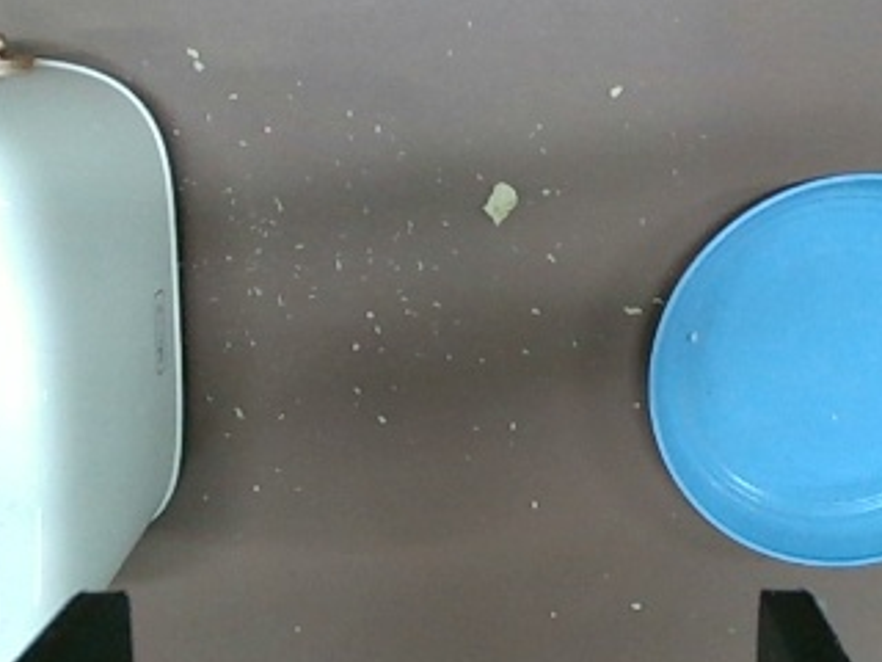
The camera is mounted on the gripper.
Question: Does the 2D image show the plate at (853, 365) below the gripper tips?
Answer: No.

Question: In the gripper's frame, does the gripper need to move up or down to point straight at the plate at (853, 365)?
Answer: The gripper should go down.

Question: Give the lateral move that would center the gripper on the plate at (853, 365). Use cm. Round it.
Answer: It comes to 18 centimetres right.

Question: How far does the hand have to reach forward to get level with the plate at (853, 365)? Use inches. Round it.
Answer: Around 14 inches to go.

